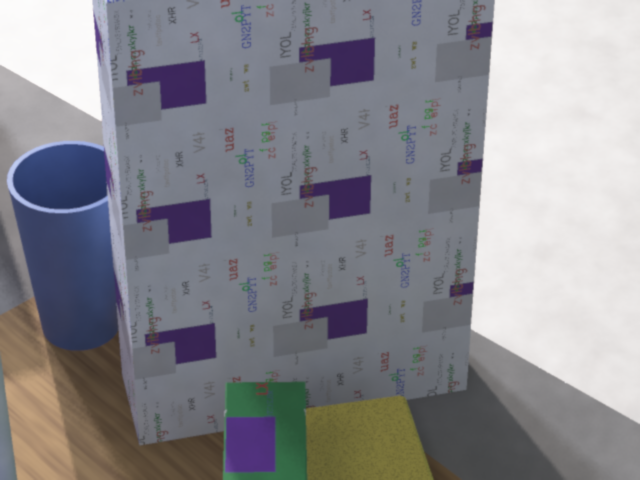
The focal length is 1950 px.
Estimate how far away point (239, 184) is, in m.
1.00
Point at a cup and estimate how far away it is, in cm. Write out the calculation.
Location: (67, 241)
Opposite edges: (53, 143), (70, 349)
Apparent size = √((70 - 53)² + (349 - 143)²) = 207 px
True size ≈ 12.4 cm
Depth = focal length · true size / apparent size = 1950 · 12.4 / 207 = 116.8 cm
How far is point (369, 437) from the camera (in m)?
1.05
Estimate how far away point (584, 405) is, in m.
1.13
